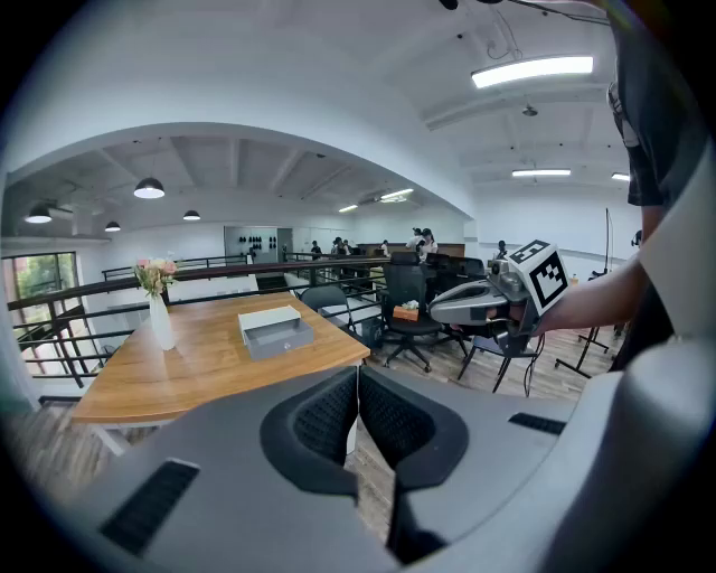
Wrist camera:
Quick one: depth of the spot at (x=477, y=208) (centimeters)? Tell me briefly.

The spot at (x=477, y=208) has a depth from the camera of 436.3 cm.

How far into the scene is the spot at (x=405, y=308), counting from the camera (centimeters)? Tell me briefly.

In this image, the depth of the spot at (x=405, y=308) is roughly 182.6 cm.

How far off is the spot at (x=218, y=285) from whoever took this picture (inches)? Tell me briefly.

In camera coordinates, the spot at (x=218, y=285) has a depth of 195.3 in.

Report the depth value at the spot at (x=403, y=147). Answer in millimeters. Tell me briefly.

Relative to the camera, the spot at (x=403, y=147) sits at a depth of 2207 mm.

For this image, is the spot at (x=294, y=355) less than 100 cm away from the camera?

yes

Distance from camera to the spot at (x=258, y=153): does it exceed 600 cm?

no

